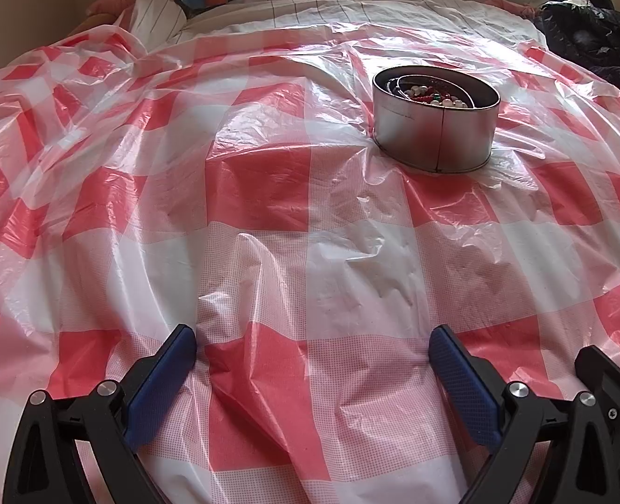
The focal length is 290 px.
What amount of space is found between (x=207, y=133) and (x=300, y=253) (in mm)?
94

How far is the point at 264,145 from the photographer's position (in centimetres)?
14.8

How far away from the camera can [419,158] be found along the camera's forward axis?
17.3cm

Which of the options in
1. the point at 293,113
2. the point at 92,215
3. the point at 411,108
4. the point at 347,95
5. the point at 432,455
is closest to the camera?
the point at 432,455

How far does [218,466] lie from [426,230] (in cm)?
13.4

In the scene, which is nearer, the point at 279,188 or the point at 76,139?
the point at 279,188

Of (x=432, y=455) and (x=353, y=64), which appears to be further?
(x=353, y=64)

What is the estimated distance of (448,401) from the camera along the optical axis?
0.085 m

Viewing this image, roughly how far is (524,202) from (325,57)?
0.240 m

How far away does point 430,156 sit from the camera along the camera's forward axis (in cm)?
16.8

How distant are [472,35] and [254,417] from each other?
78.1 centimetres

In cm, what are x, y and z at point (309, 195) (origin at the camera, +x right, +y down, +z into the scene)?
(0.0, -2.8, 14.2)

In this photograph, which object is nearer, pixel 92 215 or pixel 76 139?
pixel 92 215

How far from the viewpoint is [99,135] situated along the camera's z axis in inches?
7.43

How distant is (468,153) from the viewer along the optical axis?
16.1 centimetres

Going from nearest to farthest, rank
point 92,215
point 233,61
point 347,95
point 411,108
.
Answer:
point 92,215, point 411,108, point 347,95, point 233,61

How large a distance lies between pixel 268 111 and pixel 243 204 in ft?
0.281

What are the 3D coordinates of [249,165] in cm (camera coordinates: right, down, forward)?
(-3.1, -4.4, 14.0)

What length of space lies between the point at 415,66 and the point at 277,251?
0.201 m

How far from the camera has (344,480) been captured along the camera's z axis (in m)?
0.067

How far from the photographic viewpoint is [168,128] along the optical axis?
7.09 inches

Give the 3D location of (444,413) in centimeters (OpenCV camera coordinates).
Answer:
(4.8, 5.7, 8.2)

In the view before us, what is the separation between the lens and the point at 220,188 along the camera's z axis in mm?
131
